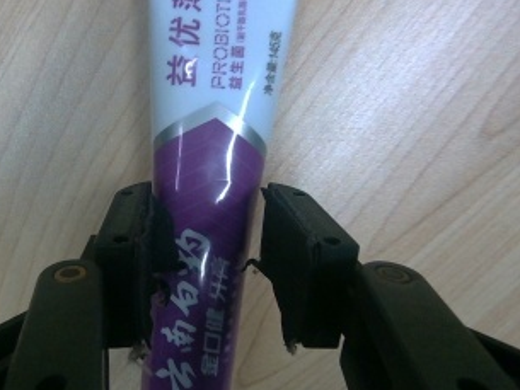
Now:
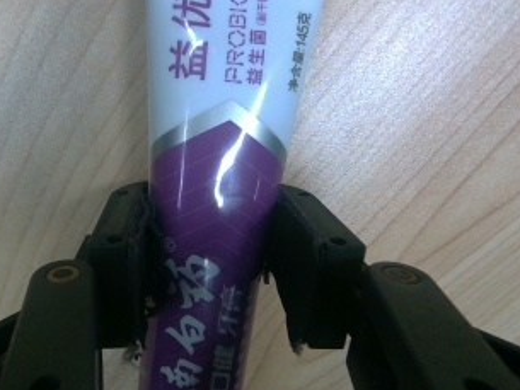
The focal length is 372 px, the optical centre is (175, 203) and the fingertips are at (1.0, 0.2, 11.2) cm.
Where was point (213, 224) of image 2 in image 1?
[205, 203]
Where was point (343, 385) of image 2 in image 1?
[334, 375]
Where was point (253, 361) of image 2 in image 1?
[247, 336]
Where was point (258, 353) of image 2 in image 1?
[251, 328]
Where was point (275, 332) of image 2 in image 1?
[266, 309]
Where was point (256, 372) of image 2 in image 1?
[251, 346]
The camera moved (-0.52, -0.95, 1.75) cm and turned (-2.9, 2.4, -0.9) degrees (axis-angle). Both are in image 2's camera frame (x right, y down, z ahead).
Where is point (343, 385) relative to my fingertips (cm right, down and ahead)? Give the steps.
In image 1: (334, 375)
Lens distortion: small
With the camera's turn undone = (334, 375) rotated by (2.9, -2.4, 0.9) degrees = (310, 352)
Parallax in x = 310 - 343 = -33 px
Pixels from centre = 310 - 175 = 135 px
Depth = (focal length * move right - pixels from centre * move ahead) / parallax = (372 * (-0.52) - 135 * 1.75) / (-33) = (-193.44 - 236.25) / (-33) = -429.69 / (-33) = 13.0 cm
Right of the camera = (x - centre x) * depth / focal length = (343 - 175) * 13.0 / 372 = 5.9 cm
Down from the camera = (y - centre y) * depth / focal length = (385 - 203) * 13.0 / 372 = 6.4 cm
From the fingertips = (right, down, depth) - fingertips = (5.9, 6.4, 13.0) - (1.0, 0.2, 11.2) = (4.9, 6.2, 1.8) cm
Between the fingers? no
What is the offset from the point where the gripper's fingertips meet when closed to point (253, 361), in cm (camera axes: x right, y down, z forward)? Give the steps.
In image 1: (247, 336)
Lens distortion: small
With the camera's turn undone = (247, 336) rotated by (2.9, -2.4, 0.9) degrees = (228, 315)
Parallax in y = 315 - 361 = -46 px
Pixels from centre = 315 - 203 = 112 px
Depth = (focal length * move down - pixels from centre * move ahead) / parallax = (372 * (-0.95) - 112 * 1.75) / (-46) = (-353.4 - 196) / (-46) = -549.4 / (-46) = 11.9 cm
Right of the camera = (x - centre x) * depth / focal length = (253 - 175) * 11.9 / 372 = 2.5 cm
Down from the camera = (y - centre y) * depth / focal length = (361 - 203) * 11.9 / 372 = 5.1 cm
From the fingertips = (right, down, depth) - fingertips = (2.5, 5.1, 11.9) - (1.0, 0.2, 11.2) = (1.5, 4.9, 0.7) cm
Between the fingers? no
